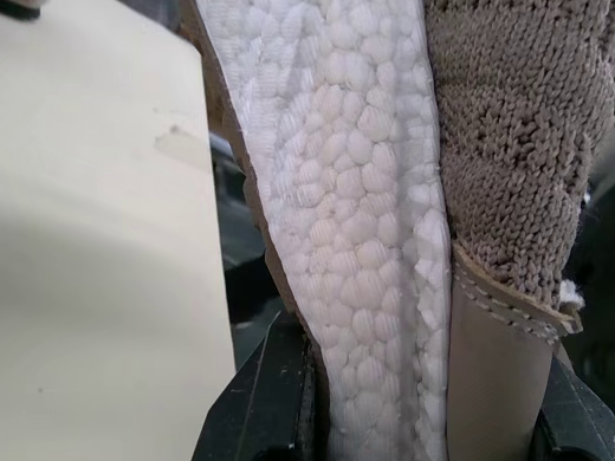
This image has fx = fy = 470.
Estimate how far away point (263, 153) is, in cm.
6.9
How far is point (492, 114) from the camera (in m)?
0.059
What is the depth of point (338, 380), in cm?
6.5
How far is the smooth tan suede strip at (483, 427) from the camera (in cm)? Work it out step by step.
Actual span ≈ 1.1 cm
Opposite edges: (447, 425), (532, 430)
Span in pixels = √((532 − 447)² + (430 − 425)²) = 85 px
Distance from the camera = focal length × actual span ÷ span in pixels = 470 × 1.1 ÷ 85 = 6.1 cm
